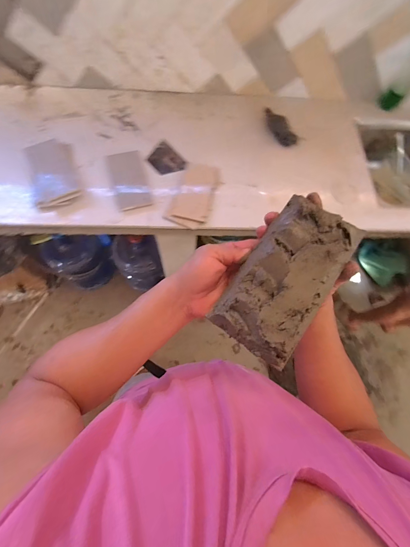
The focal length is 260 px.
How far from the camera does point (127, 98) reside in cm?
90.5

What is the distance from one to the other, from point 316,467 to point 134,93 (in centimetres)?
112.4

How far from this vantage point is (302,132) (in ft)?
2.862

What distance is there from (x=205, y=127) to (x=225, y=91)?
14.2cm

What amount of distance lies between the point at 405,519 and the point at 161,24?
1084 mm

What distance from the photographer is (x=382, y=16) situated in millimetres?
777

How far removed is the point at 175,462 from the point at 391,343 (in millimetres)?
1689

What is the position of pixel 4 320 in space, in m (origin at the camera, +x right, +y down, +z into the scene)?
(-1.129, 0.262, 1.454)

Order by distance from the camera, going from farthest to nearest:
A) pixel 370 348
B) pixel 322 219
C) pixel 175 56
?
pixel 370 348 → pixel 175 56 → pixel 322 219

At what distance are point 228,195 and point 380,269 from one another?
4.190 feet

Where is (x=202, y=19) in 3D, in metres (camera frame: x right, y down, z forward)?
(-0.006, -0.729, 0.742)

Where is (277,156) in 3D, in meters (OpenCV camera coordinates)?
(0.251, -0.404, 0.891)

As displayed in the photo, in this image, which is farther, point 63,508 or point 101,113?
point 101,113

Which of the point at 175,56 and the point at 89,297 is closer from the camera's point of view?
the point at 175,56

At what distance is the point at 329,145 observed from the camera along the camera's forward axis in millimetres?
868

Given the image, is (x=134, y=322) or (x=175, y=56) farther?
(x=175, y=56)

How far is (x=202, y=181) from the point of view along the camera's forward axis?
800mm

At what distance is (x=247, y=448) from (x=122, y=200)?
2.314ft

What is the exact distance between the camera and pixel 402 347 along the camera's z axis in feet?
4.759

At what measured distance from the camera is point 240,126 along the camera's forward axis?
917mm

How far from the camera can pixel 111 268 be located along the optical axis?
1.515 meters

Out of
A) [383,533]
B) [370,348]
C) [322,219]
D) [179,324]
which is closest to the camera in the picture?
[383,533]

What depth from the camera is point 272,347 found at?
26.7cm
